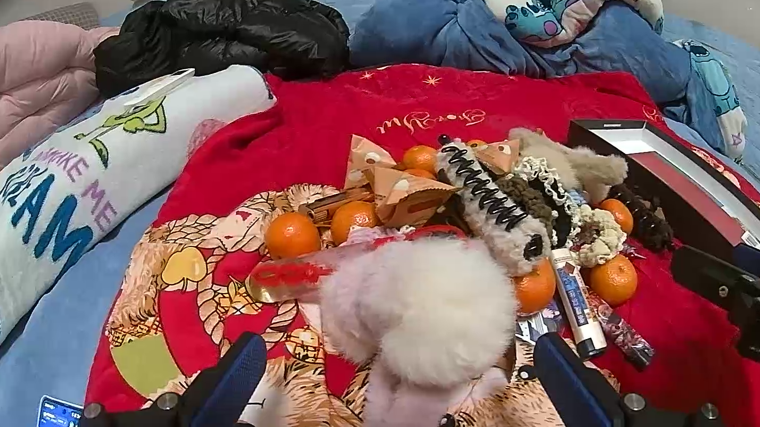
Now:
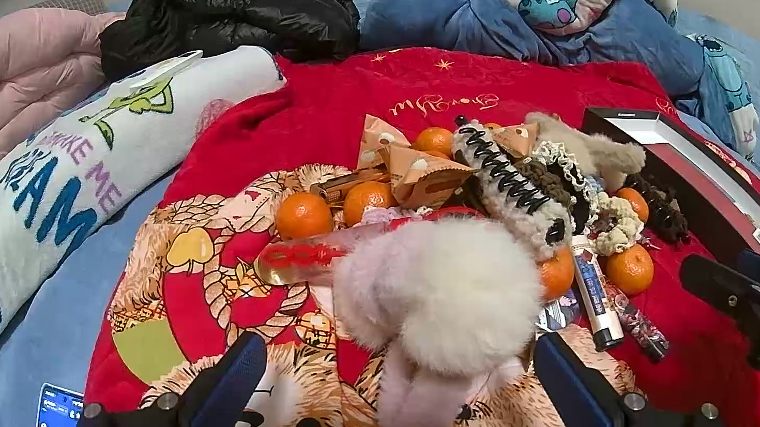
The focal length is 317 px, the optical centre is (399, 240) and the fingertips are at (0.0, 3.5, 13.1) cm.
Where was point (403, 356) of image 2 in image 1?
[385, 369]
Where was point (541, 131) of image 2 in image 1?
[523, 147]
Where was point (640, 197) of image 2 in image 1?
[624, 208]
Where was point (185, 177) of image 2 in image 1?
[179, 196]
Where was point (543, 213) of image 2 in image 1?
[520, 229]
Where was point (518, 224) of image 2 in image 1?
[496, 240]
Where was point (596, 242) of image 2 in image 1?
[579, 254]
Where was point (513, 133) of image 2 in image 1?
[495, 150]
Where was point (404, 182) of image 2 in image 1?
[386, 202]
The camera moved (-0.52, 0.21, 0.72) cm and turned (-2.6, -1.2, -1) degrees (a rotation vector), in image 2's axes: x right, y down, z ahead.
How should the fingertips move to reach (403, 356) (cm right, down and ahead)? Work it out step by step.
Same point in image 1: (385, 369)
Lens distortion: too large to triangulate
Estimated depth: about 12.8 cm
Right of the camera: about 0.2 cm
Down from the camera: about 4.9 cm
Offset = (right, down, depth) - fingertips = (0.2, 4.9, 12.8) - (0.0, 3.5, 13.1) = (0.2, 1.4, -0.3) cm
Between the fingers? maybe
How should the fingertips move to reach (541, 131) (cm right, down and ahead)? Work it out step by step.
Same point in image 1: (523, 147)
Lens distortion: too large to triangulate
Estimated depth: about 23.0 cm
Right of the camera: about 11.6 cm
Down from the camera: about -8.9 cm
Offset = (right, down, depth) - fingertips = (11.6, -8.9, 23.0) - (0.0, 3.5, 13.1) = (11.6, -12.4, 9.9) cm
Between the fingers? no
